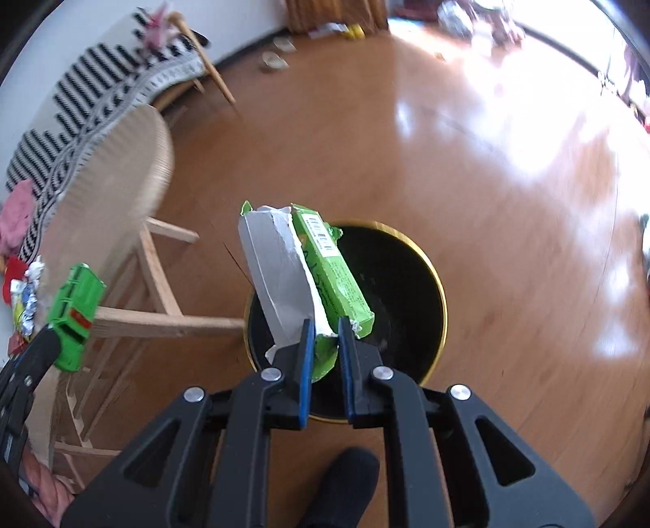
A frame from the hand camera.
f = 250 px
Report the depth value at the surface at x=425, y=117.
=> roughly 0.680m
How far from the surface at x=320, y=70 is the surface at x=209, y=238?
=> roughly 0.974m
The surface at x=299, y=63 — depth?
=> roughly 1.038m
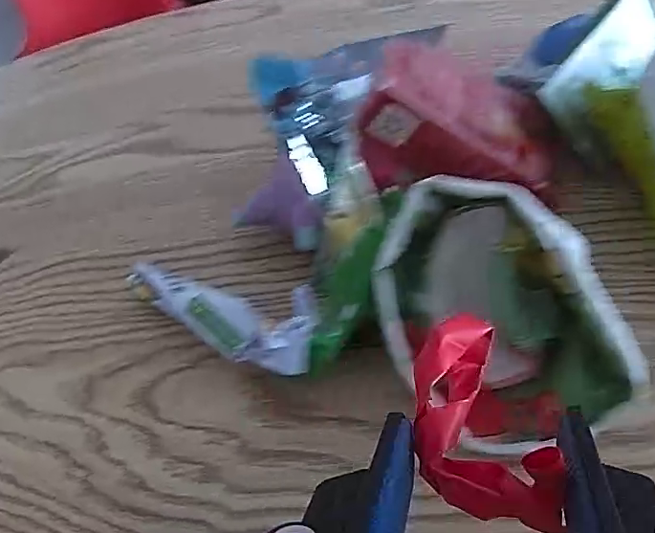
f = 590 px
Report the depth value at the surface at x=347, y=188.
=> roughly 0.198m
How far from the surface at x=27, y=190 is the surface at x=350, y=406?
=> roughly 0.263m
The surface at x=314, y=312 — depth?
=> roughly 0.191m
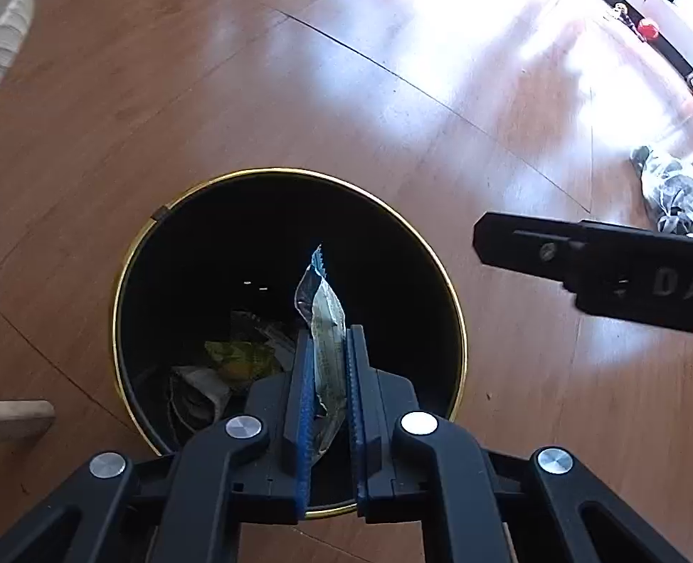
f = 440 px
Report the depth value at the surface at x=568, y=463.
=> roughly 0.066m
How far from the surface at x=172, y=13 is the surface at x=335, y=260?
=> roughly 0.683m
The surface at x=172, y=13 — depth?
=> roughly 0.706m
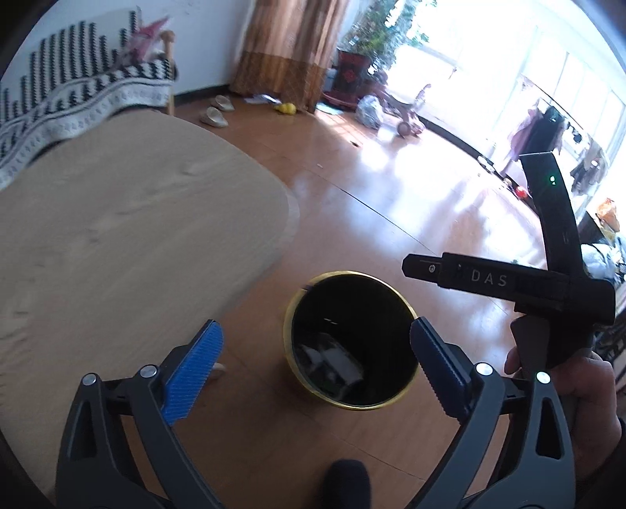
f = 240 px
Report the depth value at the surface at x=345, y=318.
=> roughly 0.545m
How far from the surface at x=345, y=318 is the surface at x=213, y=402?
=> roughly 0.371m
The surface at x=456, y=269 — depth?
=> roughly 0.119m
